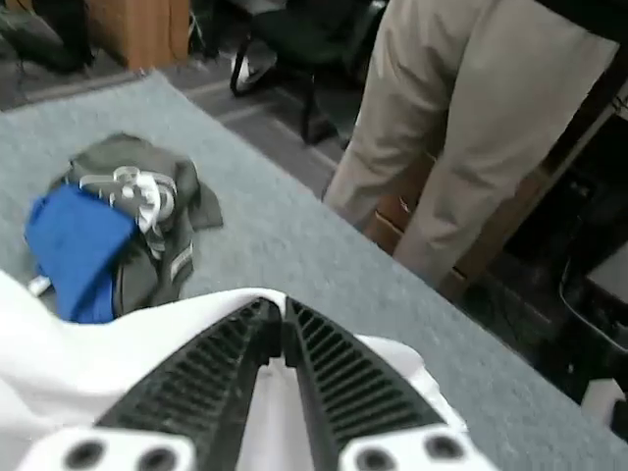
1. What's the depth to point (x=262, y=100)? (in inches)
about 75.0 in
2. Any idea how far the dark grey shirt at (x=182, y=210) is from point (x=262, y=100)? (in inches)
about 60.2 in
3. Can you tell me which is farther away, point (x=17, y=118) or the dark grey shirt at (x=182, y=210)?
point (x=17, y=118)
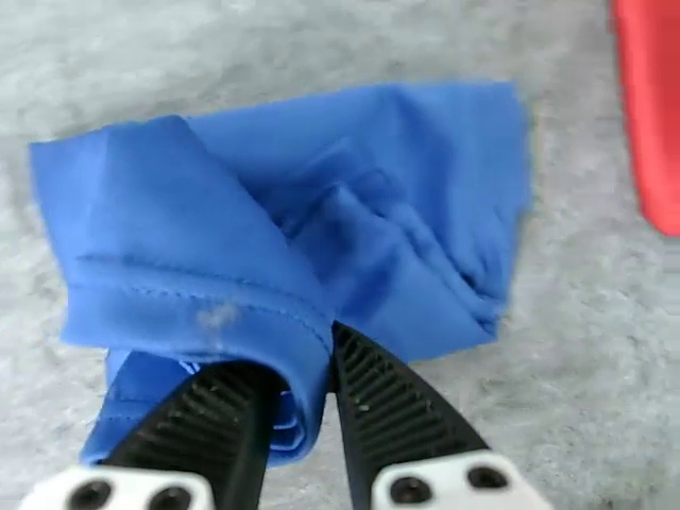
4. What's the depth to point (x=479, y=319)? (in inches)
about 8.7 in
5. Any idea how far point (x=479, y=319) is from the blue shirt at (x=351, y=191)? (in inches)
about 3.3 in
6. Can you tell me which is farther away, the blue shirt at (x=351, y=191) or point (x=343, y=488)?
point (x=343, y=488)
